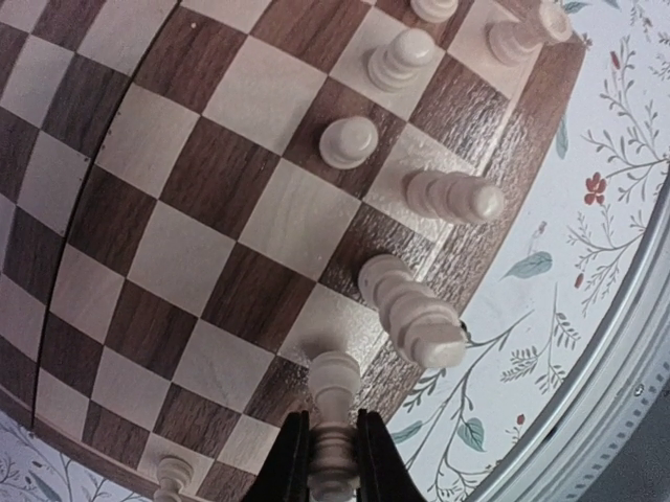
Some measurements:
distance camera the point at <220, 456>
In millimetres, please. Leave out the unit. 128
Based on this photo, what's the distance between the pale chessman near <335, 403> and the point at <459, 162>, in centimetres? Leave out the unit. 8.7
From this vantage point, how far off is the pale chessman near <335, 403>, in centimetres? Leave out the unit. 9.3
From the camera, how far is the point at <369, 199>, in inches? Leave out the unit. 4.5
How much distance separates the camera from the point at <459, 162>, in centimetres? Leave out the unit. 11.5
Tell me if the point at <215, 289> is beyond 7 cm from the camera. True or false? True
